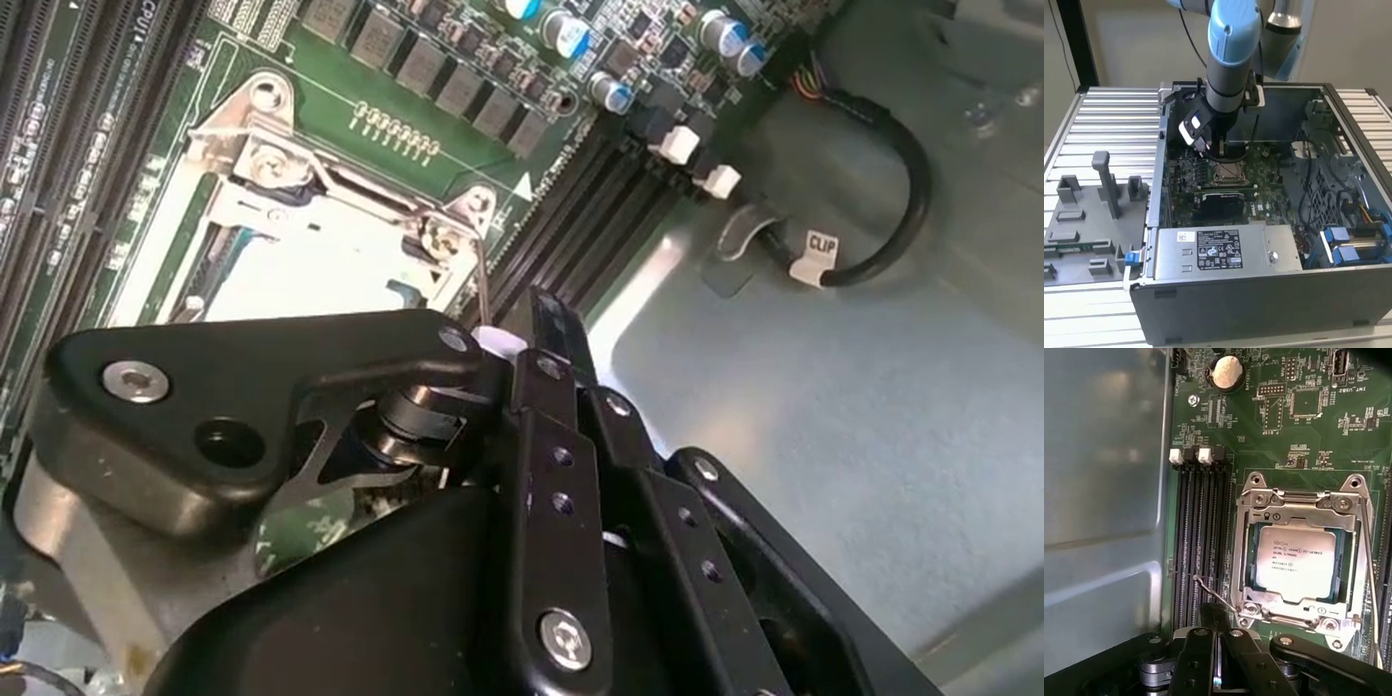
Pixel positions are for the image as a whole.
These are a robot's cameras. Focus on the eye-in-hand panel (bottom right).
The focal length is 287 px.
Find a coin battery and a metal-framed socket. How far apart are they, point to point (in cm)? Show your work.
Coin battery: at (1226, 372), depth ~ 17.7 cm
Metal-framed socket: at (1304, 504), depth ~ 16.4 cm
Offset in the image plane ~ 9.4 cm
Depth offset = 17.7 - 16.4 = 1.3 cm
Distance = sqrt(offset in the image plane**2 + depth offset**2) = sqrt(9.4**2 + 1.3**2) = 9.5 cm
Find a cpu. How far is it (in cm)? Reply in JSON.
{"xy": [1298, 564], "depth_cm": 16.5}
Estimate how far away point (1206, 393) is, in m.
0.190
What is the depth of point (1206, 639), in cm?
10.3
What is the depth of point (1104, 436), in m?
0.148
